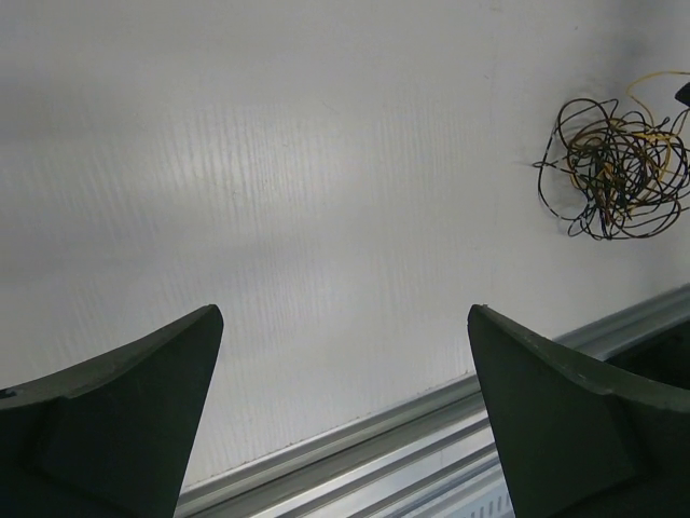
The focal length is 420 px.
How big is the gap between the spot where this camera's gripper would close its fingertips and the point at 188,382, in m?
0.06

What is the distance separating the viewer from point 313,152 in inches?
9.59

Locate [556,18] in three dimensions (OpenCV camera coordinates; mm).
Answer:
(155, -182, 309)

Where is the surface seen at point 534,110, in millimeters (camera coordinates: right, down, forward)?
(141, -117, 317)

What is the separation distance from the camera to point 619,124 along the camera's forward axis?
1.187ft

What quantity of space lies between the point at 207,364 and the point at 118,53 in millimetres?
152

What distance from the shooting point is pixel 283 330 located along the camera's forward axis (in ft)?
0.85

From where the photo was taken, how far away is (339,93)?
0.24m

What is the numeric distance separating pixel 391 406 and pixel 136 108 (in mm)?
250

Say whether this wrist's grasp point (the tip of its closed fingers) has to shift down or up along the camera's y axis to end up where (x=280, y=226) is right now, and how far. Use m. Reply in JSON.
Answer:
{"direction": "up", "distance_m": 0.040}

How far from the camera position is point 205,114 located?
213 millimetres

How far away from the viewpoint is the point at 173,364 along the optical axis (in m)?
0.11

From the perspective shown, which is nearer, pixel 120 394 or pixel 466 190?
pixel 120 394

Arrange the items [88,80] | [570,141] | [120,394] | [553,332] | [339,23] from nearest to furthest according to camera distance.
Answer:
1. [120,394]
2. [88,80]
3. [339,23]
4. [570,141]
5. [553,332]

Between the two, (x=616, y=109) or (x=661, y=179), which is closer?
(x=616, y=109)

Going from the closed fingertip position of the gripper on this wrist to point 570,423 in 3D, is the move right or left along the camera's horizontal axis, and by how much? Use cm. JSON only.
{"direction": "right", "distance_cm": 4.5}

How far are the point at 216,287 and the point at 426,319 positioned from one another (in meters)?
0.15

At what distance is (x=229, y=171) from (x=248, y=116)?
3.1 centimetres

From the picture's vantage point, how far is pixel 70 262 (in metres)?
0.20

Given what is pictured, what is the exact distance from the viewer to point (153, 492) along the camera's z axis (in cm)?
9.9

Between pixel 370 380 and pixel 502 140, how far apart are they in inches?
7.80

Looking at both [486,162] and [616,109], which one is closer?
[486,162]

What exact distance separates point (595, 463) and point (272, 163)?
203 mm

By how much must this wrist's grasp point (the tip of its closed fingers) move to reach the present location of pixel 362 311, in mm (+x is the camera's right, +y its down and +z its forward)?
(12, 13, 133)

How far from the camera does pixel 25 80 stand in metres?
0.18

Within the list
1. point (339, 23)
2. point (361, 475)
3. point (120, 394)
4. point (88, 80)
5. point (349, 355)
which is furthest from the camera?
point (361, 475)

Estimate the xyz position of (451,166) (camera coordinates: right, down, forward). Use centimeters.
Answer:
(7.2, -6.8, 29.1)
